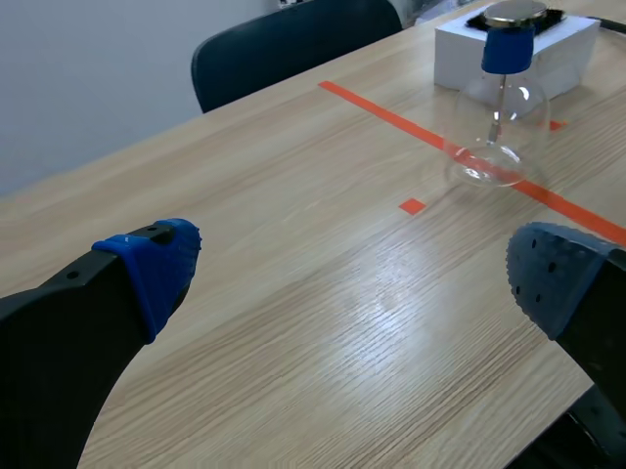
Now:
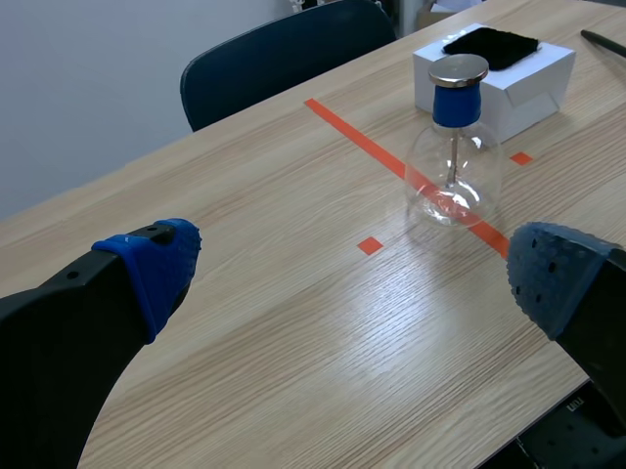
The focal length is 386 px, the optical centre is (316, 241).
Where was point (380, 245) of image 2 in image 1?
[423, 205]
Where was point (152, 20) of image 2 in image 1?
[143, 22]
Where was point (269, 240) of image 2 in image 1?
[304, 206]
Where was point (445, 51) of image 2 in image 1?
[469, 24]
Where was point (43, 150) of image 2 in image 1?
[26, 153]
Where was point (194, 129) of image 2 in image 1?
[204, 110]
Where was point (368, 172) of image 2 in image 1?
[397, 141]
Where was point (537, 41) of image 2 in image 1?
[561, 12]
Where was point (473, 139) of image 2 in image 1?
[521, 89]
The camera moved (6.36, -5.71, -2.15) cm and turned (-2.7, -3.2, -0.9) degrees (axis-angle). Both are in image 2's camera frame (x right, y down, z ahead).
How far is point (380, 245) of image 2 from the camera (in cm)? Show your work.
Match in image 1: (423, 205)
Lens distortion: small
Corrected for the turn = (423, 205) rotated by (2.7, 3.2, 0.9) degrees = (448, 188)
Parallax in x = 448 - 380 = 68 px
Pixels from centre = 448 - 316 = 132 px
Depth = (focal length · move right - pixels from centre · move ahead) / parallax = (386 · 6.36 - 132 · (-2.15)) / 68 = (2454.96 - (-283.8)) / 68 = 2738.76 / 68 = 40.3 cm
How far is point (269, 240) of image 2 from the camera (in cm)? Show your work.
Match in image 1: (304, 206)
Lens distortion: small
Corrected for the turn = (304, 206) rotated by (2.7, 3.2, 0.9) degrees = (326, 188)
Parallax in x = 326 - 269 = 57 px
Pixels from centre = 326 - 316 = 10 px
Depth = (focal length · move right - pixels from centre · move ahead) / parallax = (386 · 6.36 - 10 · (-2.15)) / 57 = (2454.96 - (-21.5)) / 57 = 2476.46 / 57 = 43.4 cm
